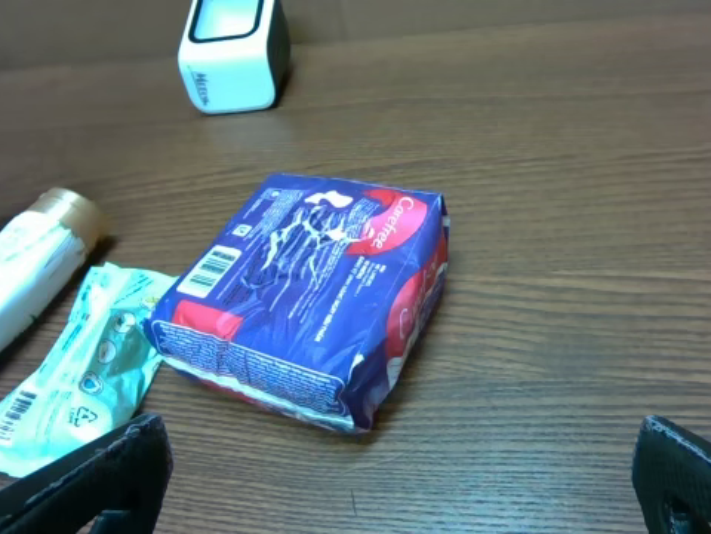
For an arm entering from the left edge of the camera's view, which of the purple pack or the green packet near [79, 398] is first in line?
a. the purple pack b. the green packet

b

Does hugging the right side of the frame give less or more clearance from the green packet near [79, 398] than hugging the left side?
a. less b. more

b

